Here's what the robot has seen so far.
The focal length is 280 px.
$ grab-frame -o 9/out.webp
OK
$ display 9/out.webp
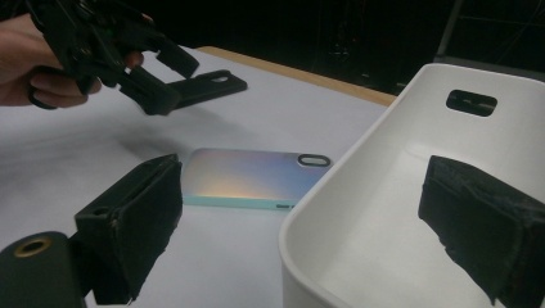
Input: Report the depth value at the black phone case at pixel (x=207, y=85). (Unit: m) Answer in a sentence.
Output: It's about 0.437 m away.
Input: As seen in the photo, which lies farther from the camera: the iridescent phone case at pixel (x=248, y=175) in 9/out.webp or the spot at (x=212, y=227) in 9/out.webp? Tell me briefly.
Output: the iridescent phone case at pixel (x=248, y=175) in 9/out.webp
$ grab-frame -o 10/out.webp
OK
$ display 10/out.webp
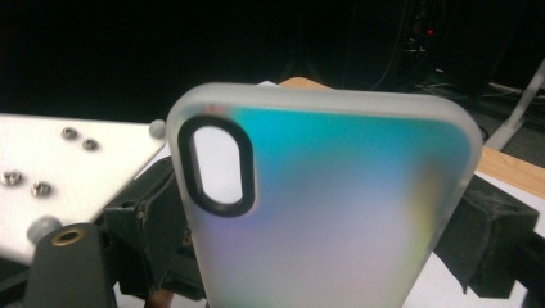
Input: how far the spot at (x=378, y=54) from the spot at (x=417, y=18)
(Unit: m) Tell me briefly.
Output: roughly 0.535 m
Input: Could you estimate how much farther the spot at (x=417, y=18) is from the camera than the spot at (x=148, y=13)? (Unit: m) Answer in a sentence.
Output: It's 0.757 m deeper.
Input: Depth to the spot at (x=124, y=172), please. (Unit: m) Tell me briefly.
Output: About 0.088 m from the camera.
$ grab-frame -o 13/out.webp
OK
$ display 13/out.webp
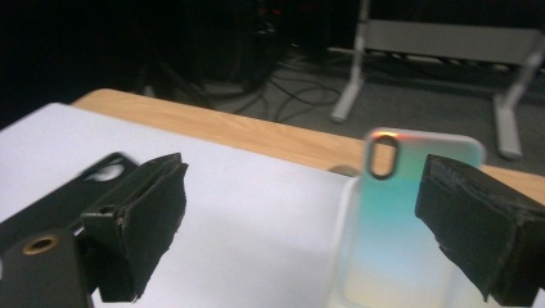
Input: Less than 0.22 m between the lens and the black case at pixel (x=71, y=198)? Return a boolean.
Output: False
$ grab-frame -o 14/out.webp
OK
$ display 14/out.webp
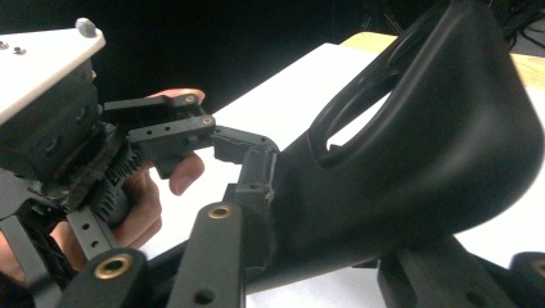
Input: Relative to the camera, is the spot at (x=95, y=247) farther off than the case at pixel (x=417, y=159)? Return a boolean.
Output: True
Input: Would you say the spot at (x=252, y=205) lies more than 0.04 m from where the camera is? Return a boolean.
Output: True
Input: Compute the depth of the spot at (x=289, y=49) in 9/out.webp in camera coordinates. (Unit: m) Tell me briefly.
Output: Roughly 1.562 m from the viewpoint.
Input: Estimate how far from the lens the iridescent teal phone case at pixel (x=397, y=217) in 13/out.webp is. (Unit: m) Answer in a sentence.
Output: That's 0.206 m.
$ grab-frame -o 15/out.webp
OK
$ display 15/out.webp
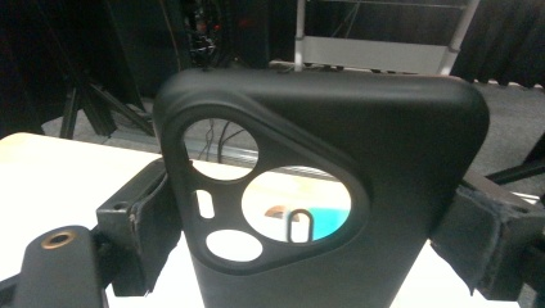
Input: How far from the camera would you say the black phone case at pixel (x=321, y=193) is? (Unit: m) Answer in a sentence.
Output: It's roughly 0.409 m from the lens.
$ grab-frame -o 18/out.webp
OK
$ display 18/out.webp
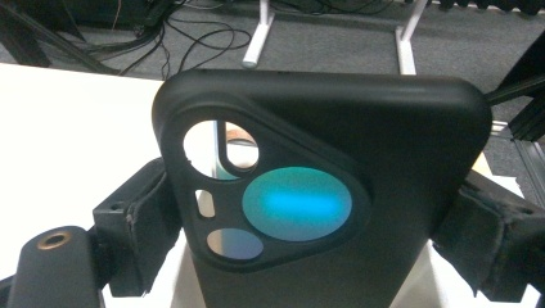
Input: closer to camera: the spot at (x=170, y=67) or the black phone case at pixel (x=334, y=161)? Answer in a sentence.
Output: The black phone case at pixel (x=334, y=161) is closest.
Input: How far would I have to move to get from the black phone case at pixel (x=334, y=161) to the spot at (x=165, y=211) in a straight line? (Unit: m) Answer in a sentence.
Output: It comes to 0.049 m.
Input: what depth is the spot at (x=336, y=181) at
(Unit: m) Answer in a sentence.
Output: I'd estimate 0.070 m.
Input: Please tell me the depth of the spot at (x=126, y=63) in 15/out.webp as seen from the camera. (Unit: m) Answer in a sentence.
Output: The camera is 1.319 m from the spot at (x=126, y=63) in 15/out.webp.
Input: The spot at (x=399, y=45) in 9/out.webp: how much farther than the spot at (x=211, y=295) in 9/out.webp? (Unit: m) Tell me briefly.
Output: By about 1.392 m.
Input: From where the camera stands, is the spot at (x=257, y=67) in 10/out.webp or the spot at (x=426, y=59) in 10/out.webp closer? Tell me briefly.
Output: The spot at (x=257, y=67) in 10/out.webp.
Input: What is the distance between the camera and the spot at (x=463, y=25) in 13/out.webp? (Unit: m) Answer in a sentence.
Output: It's 1.269 m away.
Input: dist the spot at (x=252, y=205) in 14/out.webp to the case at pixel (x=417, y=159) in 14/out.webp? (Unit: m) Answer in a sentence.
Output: I get 0.044 m.
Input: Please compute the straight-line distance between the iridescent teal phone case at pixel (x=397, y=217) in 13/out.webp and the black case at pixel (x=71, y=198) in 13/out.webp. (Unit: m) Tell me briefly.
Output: About 0.354 m apart.
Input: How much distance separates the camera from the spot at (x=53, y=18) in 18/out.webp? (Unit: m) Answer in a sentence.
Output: It's 1.165 m away.
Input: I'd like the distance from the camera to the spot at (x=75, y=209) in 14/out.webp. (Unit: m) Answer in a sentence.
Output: That's 0.127 m.
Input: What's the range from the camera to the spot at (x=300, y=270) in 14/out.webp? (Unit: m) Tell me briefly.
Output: Looks like 0.086 m.
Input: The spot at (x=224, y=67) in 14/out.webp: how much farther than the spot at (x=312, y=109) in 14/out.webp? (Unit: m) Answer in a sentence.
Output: That's about 0.648 m.
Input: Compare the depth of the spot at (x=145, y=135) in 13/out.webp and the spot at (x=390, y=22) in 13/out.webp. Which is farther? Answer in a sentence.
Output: The spot at (x=390, y=22) in 13/out.webp is the more distant one.
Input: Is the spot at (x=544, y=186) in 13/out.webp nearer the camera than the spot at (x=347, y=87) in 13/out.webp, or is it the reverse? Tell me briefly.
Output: The spot at (x=544, y=186) in 13/out.webp.
